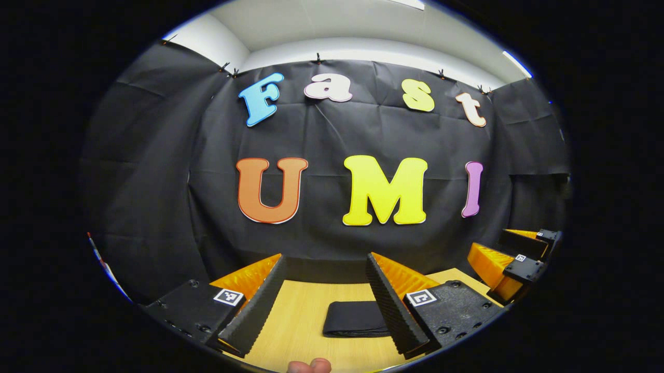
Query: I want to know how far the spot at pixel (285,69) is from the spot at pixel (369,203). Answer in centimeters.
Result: Looks like 83.4 cm.
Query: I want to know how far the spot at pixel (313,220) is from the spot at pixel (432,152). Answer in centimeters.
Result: Looks like 57.1 cm.
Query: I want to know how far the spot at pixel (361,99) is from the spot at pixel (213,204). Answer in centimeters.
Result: Looks like 80.9 cm.
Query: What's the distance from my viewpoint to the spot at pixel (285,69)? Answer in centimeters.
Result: Around 59.6 cm.
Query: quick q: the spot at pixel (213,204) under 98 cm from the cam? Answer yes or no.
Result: yes
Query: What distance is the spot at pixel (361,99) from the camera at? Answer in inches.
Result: 23.3 in.
